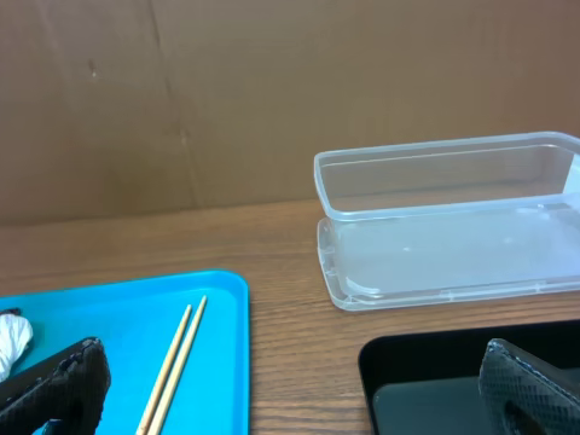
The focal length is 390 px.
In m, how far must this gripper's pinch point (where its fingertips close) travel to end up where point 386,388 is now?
0.241

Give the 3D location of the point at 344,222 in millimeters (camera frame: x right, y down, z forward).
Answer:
(50, 5, 358)

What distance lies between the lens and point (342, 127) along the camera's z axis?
0.599 metres

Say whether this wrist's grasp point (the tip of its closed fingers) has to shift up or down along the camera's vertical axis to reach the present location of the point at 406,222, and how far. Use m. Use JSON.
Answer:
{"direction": "up", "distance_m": 0.030}

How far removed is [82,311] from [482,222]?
422 mm

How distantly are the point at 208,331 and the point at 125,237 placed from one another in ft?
0.918

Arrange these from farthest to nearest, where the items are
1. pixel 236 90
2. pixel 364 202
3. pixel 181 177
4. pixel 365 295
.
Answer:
pixel 181 177
pixel 236 90
pixel 364 202
pixel 365 295

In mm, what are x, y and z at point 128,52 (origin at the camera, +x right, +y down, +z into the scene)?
(-224, -229, 541)

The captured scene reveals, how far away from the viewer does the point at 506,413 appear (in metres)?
0.084

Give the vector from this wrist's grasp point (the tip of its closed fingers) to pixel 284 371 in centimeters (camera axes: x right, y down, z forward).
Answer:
(-0.5, 9.4, 23.3)

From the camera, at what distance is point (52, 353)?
1.214 ft

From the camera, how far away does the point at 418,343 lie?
0.294 m

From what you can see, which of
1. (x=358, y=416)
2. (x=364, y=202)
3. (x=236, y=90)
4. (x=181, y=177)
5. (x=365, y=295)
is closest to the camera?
(x=358, y=416)

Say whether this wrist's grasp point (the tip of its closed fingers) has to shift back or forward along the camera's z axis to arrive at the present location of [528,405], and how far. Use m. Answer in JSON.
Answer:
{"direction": "back", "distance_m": 0.019}

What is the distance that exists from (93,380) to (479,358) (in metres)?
0.292

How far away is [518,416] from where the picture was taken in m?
0.081

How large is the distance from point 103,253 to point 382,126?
1.472 feet

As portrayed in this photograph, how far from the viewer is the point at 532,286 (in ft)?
1.274

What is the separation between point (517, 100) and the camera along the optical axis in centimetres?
58.7

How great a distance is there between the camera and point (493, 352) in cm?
8.9

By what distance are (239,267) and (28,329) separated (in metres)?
0.223

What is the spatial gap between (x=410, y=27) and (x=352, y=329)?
418 mm

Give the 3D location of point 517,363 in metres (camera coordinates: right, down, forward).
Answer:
(0.047, 0.030, 0.080)

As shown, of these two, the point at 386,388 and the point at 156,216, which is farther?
the point at 156,216

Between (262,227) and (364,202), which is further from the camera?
(262,227)

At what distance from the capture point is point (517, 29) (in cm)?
54.0

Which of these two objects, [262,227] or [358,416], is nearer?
[358,416]
